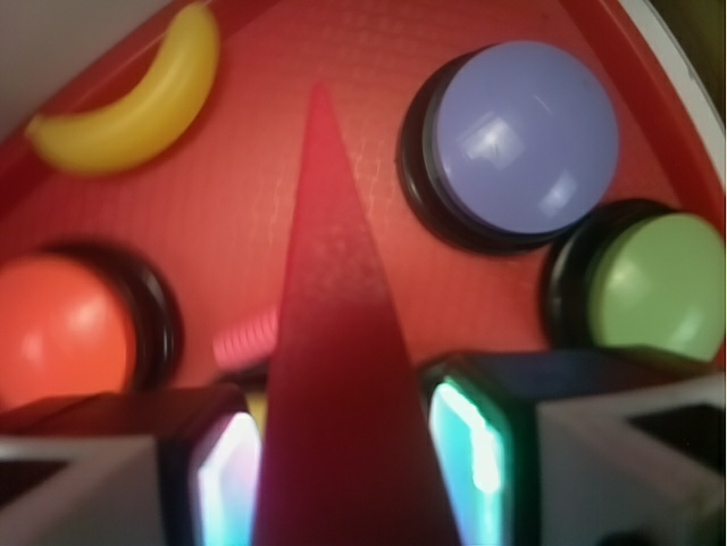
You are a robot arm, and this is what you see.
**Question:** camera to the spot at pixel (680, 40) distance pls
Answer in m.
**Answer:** 0.172 m.

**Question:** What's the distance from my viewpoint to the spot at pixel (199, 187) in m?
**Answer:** 0.167 m.

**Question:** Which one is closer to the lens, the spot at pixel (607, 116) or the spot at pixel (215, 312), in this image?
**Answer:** The spot at pixel (607, 116).

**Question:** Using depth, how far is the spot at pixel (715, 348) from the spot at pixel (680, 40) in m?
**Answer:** 0.161 m.

